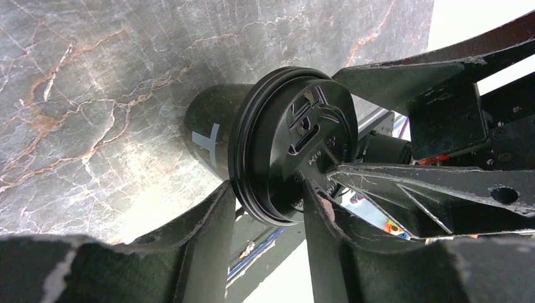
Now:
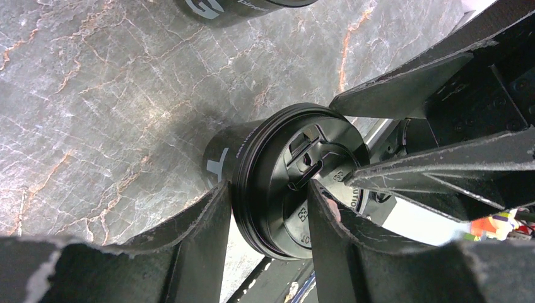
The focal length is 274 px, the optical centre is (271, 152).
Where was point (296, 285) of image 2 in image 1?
[253, 244]
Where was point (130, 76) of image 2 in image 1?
out of view
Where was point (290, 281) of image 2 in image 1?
[249, 240]
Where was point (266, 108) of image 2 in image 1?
hidden
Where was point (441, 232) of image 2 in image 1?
hidden
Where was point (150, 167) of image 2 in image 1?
[186, 79]
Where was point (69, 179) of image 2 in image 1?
[115, 54]
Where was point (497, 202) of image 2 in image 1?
moved
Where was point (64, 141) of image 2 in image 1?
[126, 14]
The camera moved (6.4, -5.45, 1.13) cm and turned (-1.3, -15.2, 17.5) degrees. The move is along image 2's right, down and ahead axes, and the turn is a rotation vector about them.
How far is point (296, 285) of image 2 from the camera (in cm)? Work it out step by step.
Match in image 1: (253, 244)
Lens distortion: small
Corrected for the turn = (253, 244) rotated by (1.3, 15.2, -17.5) degrees = (354, 230)
Shift in x = 354 - 296 = 58 px
Pixels from centre = 354 - 271 = 83 px
Depth = (focal length × move right - pixels from centre × move ahead) / shift = (274 × 6.4 - 83 × 1.13) / 58 = (1753.6 - 93.79) / 58 = 1659.81 / 58 = 28.6 cm
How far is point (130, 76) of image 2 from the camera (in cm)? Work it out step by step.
Match in image 1: out of view, so can't triangulate
Depth by eye ≈ 18.2 cm
